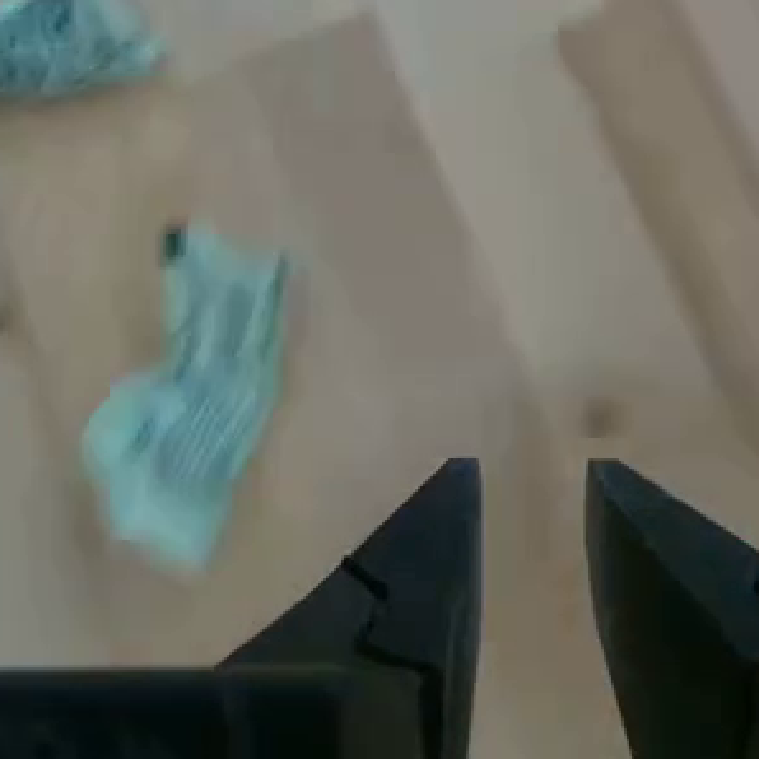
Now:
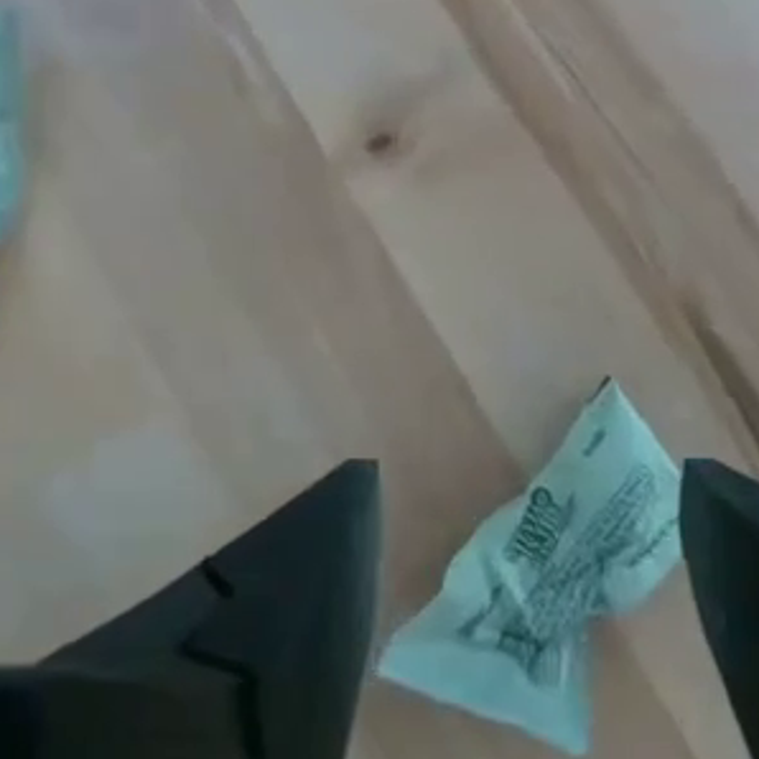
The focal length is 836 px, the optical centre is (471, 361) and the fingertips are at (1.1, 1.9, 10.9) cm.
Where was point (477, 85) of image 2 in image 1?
[698, 372]
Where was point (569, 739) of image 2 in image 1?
out of view
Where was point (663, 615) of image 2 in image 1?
out of view
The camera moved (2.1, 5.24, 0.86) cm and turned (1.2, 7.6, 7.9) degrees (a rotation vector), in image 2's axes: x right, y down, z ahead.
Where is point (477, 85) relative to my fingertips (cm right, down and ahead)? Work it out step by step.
Same point in image 1: (698, 372)
Lens distortion: small
With the camera's turn undone = (698, 372) rotated by (-1.2, -7.6, -7.9) degrees = (583, 366)
Shift in y = 366 - 85 = 281 px
Pixels from centre = 366 - 361 = 5 px
Depth = (focal length × move down - pixels from centre × move ahead) / shift = (836 × 5.24 - 5 × 0.86) / 281 = (4380.64 - 4.3) / 281 = 4376.34 / 281 = 15.6 cm
Right of the camera = (x - centre x) × depth / focal length = (477 - 471) × 15.6 / 836 = 0.1 cm
Down from the camera = (y - centre y) × depth / focal length = (85 - 361) × 15.6 / 836 = -5.2 cm
From the fingertips = (right, down, depth) - fingertips = (0.1, -5.2, 15.6) - (1.1, 1.9, 10.9) = (-1.0, -7.1, 4.7) cm
If I closed now, would that point be between the fingertips? no
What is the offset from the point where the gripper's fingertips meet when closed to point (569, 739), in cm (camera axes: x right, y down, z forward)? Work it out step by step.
Same point in image 1: out of view, so can't triangulate
Estimated depth ≈ 13.3 cm
Right of the camera = (x - centre x) × depth / focal length = (569 - 471) × 13.3 / 836 = 1.6 cm
Down from the camera = (y - centre y) × depth / focal length = (739 - 361) × 13.3 / 836 = 6.0 cm
From the fingertips = (right, down, depth) - fingertips = (1.6, 6.0, 13.3) - (1.1, 1.9, 10.9) = (0.5, 4.1, 2.4) cm
If I closed now, would that point be between the fingertips? no
